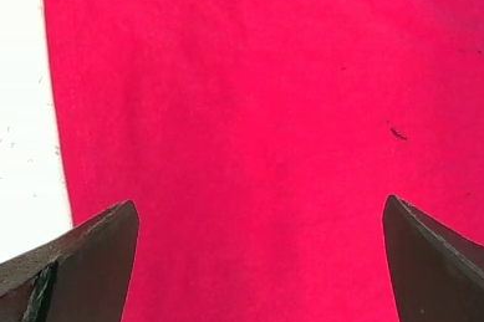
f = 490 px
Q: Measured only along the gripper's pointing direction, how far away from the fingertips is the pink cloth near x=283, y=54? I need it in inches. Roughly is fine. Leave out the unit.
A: 10
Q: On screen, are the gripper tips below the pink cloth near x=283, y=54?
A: yes
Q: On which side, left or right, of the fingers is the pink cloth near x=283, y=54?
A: right
